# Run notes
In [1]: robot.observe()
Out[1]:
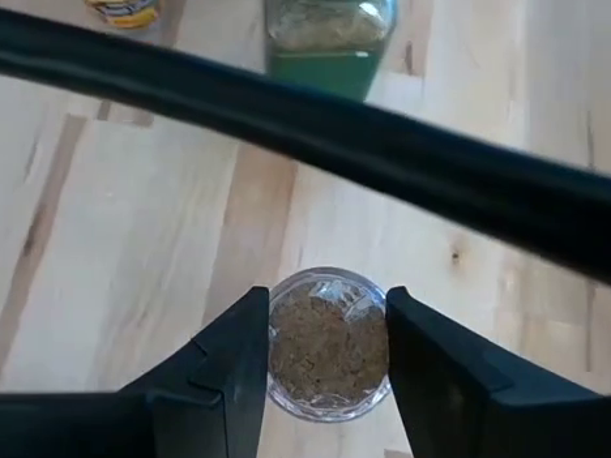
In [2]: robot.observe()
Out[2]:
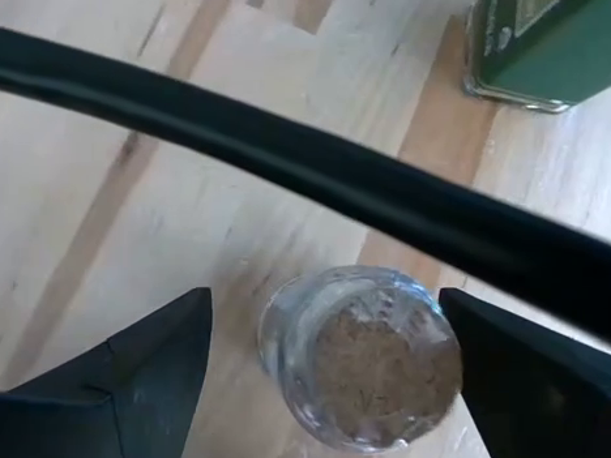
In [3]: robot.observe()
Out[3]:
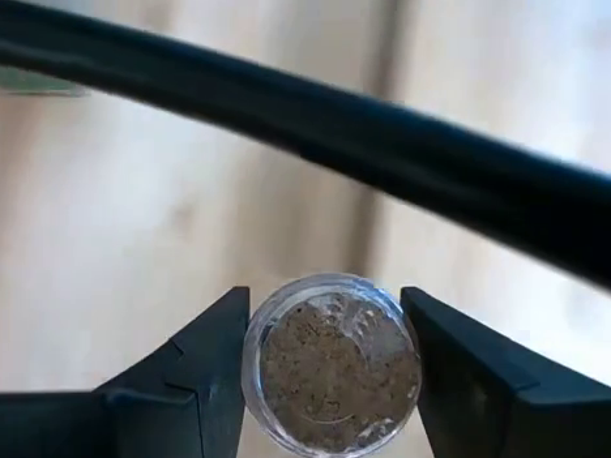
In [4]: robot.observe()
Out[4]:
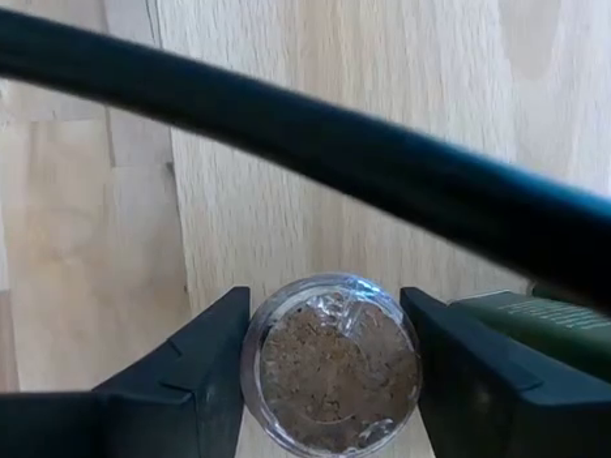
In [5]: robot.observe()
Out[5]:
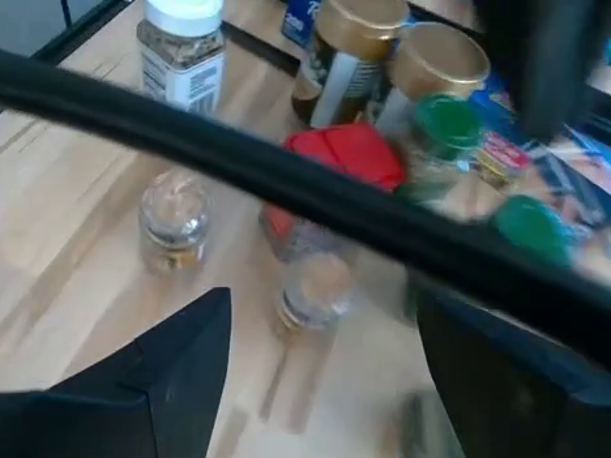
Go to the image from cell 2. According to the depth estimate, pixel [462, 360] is 9.3 cm from the camera.
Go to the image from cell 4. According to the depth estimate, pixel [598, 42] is 16.9 cm from the camera.
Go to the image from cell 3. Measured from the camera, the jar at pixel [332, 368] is 8.3 cm away.
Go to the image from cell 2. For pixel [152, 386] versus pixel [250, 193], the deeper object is pixel [250, 193].
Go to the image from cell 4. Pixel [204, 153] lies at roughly 13.8 cm from the camera.
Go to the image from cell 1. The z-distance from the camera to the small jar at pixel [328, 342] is 10.2 cm.
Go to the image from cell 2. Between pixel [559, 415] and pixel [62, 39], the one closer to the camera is pixel [559, 415].
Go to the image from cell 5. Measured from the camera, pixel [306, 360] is 25.8 cm away.
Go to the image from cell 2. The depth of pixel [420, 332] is 8.5 cm.
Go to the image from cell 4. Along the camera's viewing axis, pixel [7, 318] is 16.4 cm out.
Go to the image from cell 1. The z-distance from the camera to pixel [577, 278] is 20.5 cm.
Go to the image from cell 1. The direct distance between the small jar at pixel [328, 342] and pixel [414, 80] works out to 16.9 cm.
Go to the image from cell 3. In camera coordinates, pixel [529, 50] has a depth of 25.3 cm.
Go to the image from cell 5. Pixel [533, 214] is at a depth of 22.0 cm.
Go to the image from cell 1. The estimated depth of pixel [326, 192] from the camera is 20.5 cm.
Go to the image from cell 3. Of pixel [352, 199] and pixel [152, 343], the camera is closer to pixel [152, 343].
